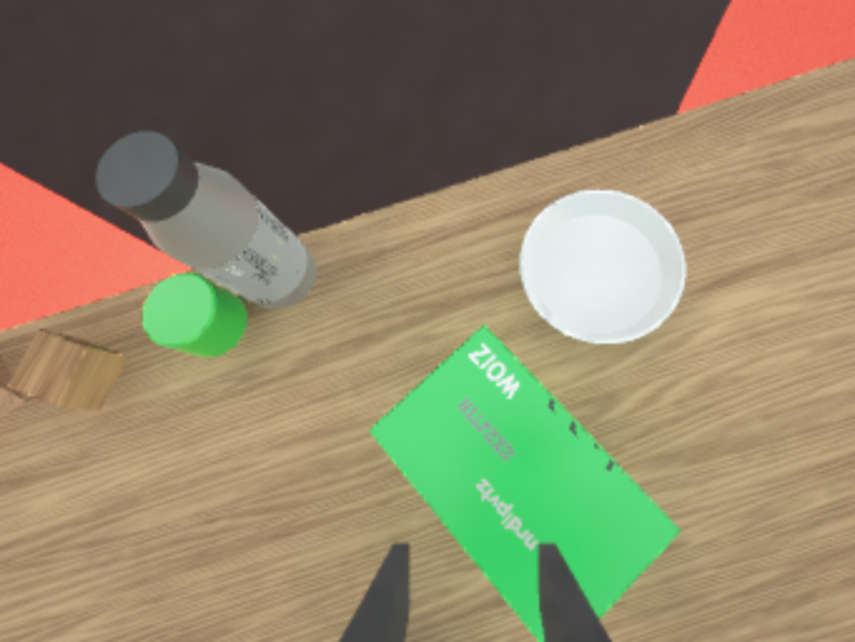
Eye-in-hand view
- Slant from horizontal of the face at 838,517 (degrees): 0°
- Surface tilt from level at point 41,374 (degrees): 0°
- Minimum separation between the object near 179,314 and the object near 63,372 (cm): 3.0 cm
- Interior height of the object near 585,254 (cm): 1.5 cm
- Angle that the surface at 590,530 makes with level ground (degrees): 0°
